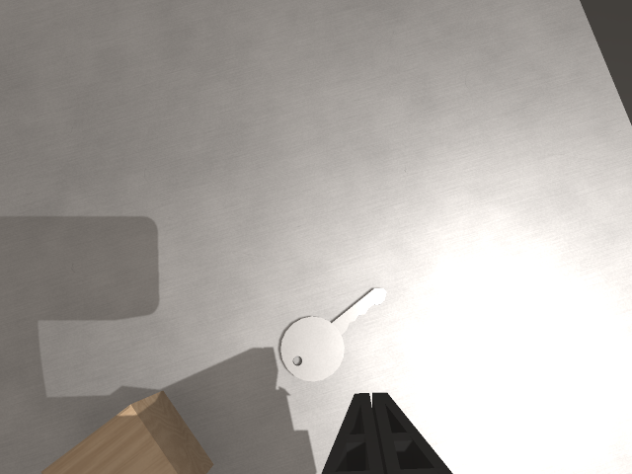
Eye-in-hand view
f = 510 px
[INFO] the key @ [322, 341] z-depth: 0.215 m
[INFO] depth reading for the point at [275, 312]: 0.222 m
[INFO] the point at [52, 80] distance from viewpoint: 0.241 m
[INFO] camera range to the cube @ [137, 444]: 0.179 m
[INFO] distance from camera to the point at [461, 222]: 0.225 m
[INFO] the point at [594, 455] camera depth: 0.208 m
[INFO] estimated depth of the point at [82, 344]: 0.222 m
